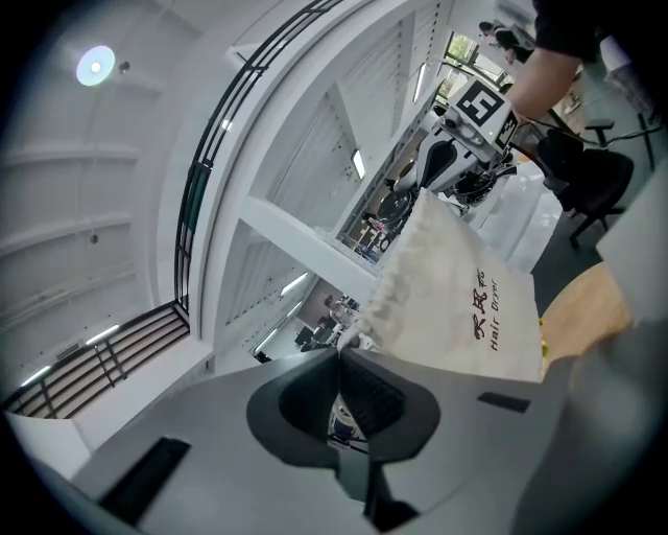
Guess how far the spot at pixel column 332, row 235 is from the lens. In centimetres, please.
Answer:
Around 118 centimeters
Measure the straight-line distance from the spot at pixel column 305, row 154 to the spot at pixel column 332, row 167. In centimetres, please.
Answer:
Around 87 centimeters
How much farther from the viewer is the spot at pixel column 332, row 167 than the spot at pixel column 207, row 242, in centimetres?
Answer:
Around 115 centimeters
